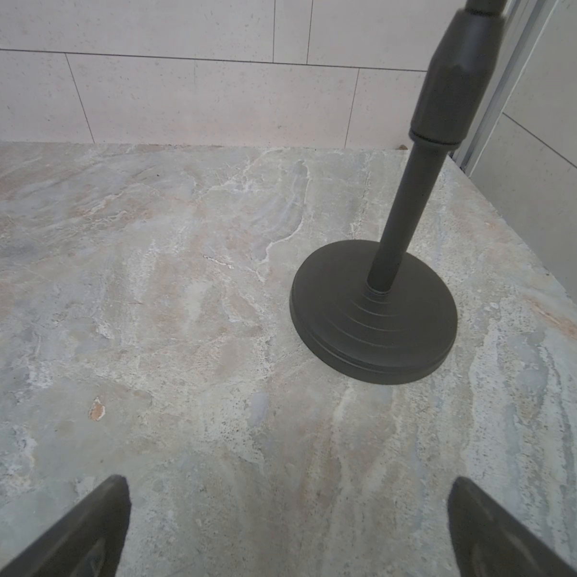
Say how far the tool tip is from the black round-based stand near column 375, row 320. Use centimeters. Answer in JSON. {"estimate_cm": 13.8}
